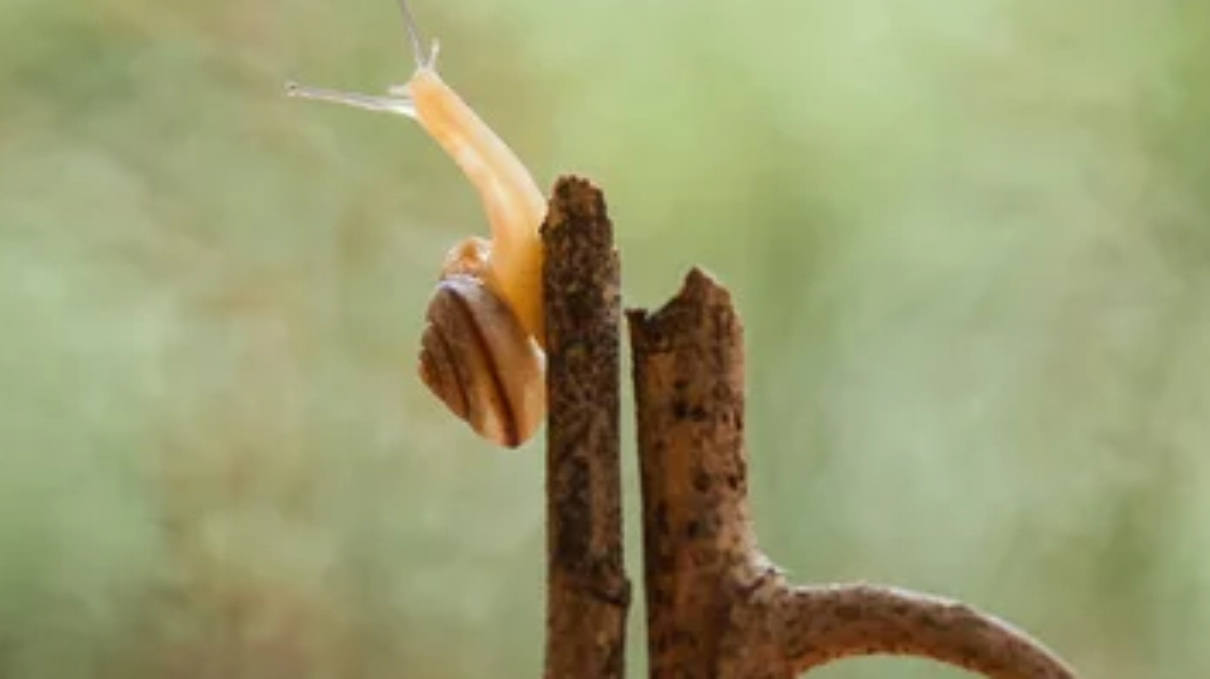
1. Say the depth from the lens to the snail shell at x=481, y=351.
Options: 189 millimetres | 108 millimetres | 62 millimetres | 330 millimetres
189 millimetres
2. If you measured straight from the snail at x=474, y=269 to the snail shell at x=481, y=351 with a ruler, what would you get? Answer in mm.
6 millimetres.
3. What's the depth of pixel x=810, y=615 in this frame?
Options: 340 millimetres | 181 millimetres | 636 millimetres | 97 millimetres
181 millimetres
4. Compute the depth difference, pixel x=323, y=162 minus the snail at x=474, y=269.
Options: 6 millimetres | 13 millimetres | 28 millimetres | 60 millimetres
60 millimetres
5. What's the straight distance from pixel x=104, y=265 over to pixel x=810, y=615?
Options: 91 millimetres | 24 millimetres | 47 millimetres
91 millimetres
